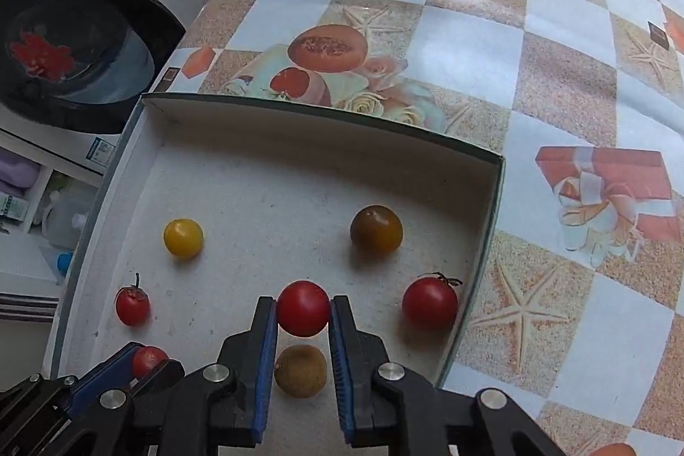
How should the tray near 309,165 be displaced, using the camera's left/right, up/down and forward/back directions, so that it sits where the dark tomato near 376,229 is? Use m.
right by 0.026 / down by 0.032 / back by 0.038
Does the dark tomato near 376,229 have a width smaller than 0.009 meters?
no
